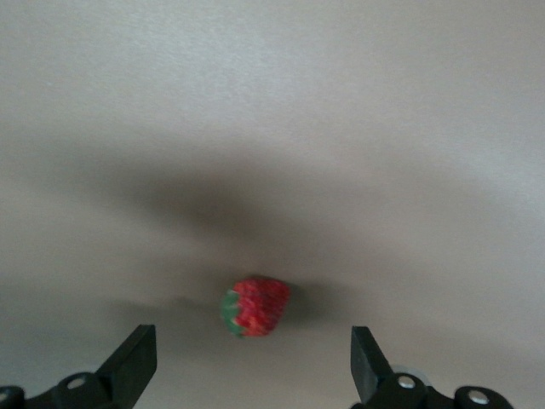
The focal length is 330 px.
- What is the two-direction offset between the gripper axis and the strawberry at (252, 306)?
- Needs 0.0 inches left and 0.5 inches up to point at the strawberry at (252, 306).
- How far into the scene is the strawberry at (252, 306), counting from the camera?
- The strawberry at (252, 306) sits about 6.6 inches away.
